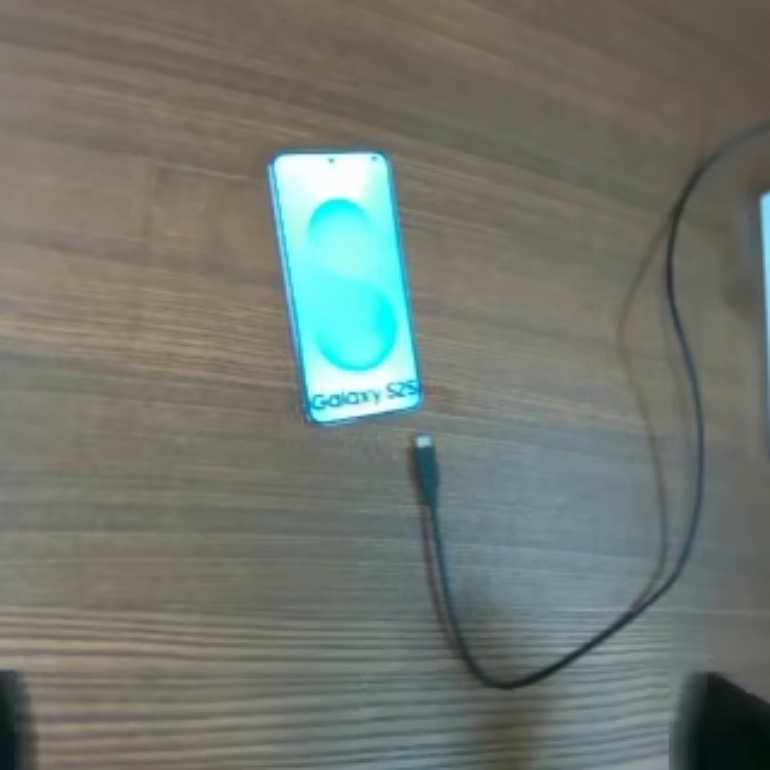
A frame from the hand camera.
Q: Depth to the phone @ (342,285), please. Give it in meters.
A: ~0.421 meters.
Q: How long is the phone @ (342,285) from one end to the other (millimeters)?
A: ~143 millimeters.
